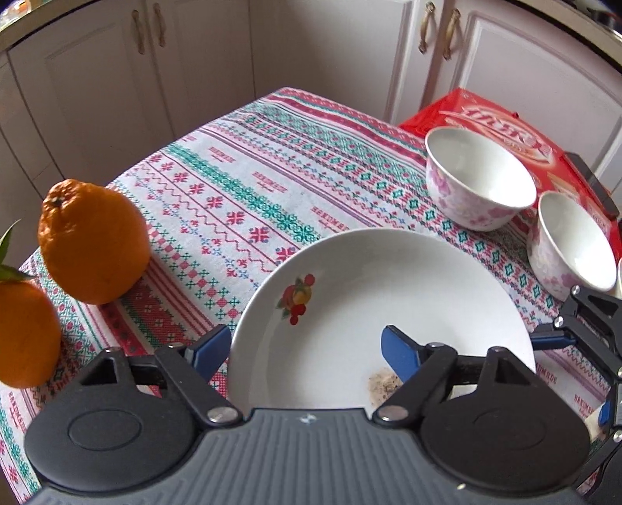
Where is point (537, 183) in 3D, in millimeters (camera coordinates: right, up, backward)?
(325, 111, -305)

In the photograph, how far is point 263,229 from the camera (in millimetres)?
221

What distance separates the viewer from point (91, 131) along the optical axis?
21.92 inches

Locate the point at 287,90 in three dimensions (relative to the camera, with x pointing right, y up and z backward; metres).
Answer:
(-0.029, 0.249, -0.368)

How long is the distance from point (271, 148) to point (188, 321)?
193 mm

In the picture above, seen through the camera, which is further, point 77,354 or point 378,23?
point 378,23

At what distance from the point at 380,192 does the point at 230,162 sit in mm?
148

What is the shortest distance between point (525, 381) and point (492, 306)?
117mm

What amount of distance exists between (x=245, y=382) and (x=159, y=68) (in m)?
0.871

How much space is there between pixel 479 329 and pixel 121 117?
0.898m

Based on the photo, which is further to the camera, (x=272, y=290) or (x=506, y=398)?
(x=272, y=290)

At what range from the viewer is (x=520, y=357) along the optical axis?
5.45 inches

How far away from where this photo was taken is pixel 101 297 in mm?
158

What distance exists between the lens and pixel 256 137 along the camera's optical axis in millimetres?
294

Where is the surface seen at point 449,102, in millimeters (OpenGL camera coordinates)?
(250, 281, -410)

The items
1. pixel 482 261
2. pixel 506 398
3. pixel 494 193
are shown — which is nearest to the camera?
pixel 506 398

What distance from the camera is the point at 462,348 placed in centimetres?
16.7

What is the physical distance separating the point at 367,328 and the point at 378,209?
0.109 meters

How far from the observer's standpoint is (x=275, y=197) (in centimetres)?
24.3

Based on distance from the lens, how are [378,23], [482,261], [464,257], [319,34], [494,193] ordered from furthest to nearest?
[319,34] → [378,23] → [494,193] → [482,261] → [464,257]

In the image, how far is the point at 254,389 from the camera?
13.6 cm

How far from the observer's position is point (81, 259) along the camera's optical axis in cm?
13.3

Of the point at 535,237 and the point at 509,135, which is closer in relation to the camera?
the point at 535,237
